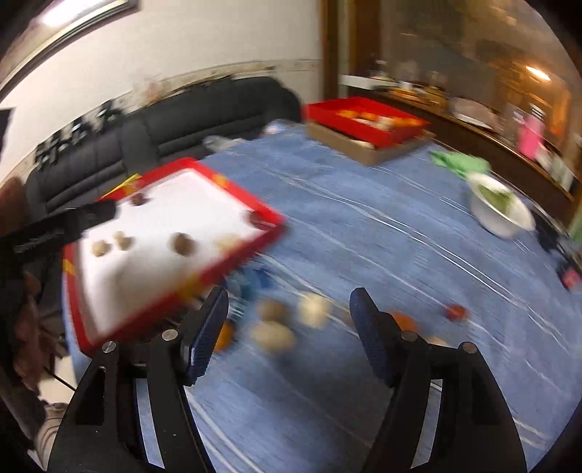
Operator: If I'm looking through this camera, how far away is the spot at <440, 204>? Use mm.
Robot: The spot at <440, 204> sits about 309 millimetres away.
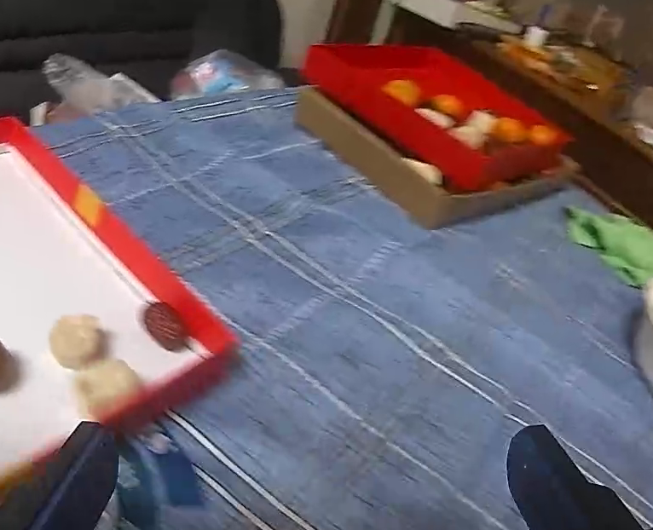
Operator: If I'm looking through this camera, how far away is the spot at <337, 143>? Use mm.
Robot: The spot at <337, 143> sits about 500 millimetres away.
